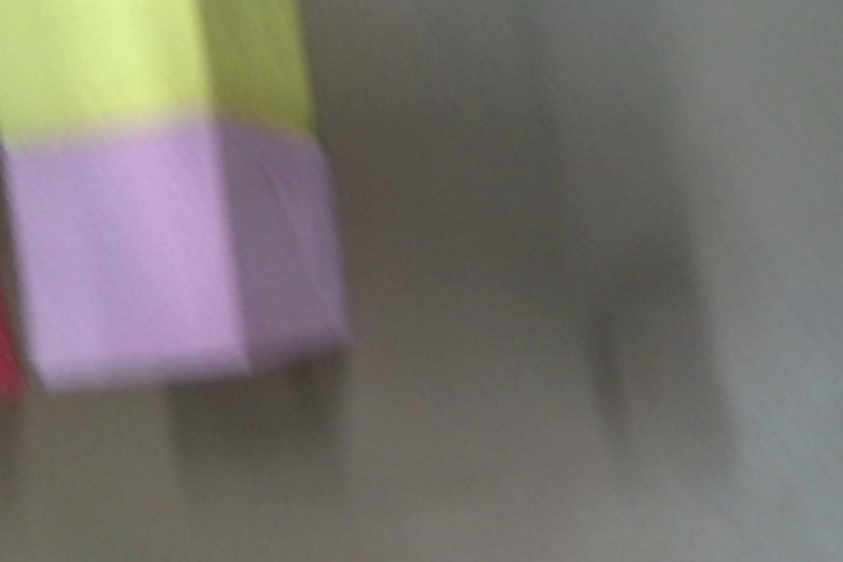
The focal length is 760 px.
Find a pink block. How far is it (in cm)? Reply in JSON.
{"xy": [177, 246], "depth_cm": 17.1}
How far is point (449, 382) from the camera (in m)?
0.235
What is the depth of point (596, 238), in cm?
22.2
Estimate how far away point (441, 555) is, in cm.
24.1
